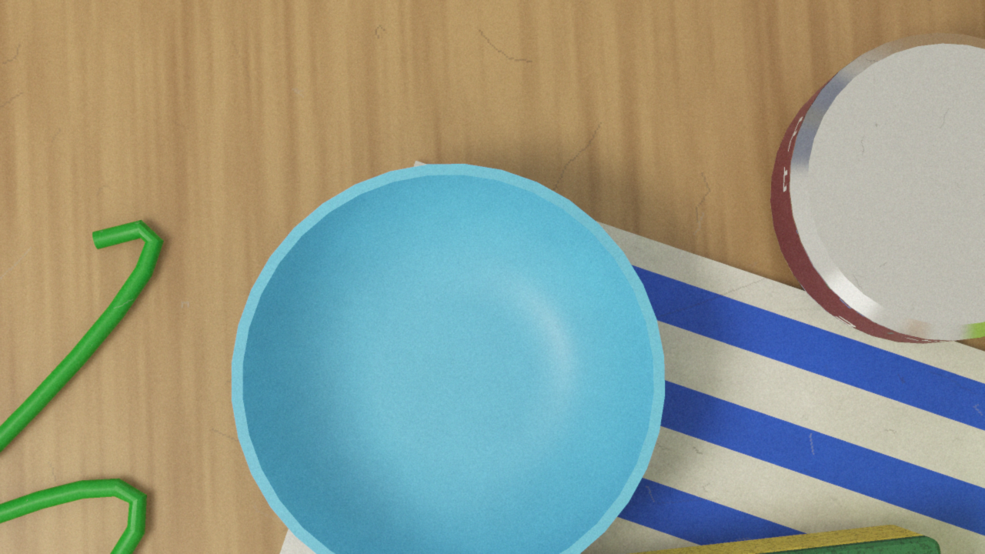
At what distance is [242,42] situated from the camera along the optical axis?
1.362ft

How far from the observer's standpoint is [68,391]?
407mm

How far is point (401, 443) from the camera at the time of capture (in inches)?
15.73

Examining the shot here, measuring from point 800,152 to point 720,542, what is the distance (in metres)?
0.115

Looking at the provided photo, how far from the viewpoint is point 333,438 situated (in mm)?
396

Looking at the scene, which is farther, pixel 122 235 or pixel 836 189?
pixel 122 235

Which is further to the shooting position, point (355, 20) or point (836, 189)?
point (355, 20)

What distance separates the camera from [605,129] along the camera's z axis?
41.3 centimetres

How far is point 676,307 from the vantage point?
16.01 inches

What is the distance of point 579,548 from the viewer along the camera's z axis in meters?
0.366

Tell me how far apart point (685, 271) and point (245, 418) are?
13.5 cm

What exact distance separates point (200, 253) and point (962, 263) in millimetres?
217

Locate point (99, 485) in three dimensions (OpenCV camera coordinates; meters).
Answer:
(-0.114, 0.060, 0.400)

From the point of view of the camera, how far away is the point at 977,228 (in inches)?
14.69

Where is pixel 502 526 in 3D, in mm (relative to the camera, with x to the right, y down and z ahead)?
(3, 70, 389)

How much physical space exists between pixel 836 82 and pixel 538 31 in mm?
91

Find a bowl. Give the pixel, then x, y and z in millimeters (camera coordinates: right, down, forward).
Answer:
(448,370), at (-13, 27, 401)
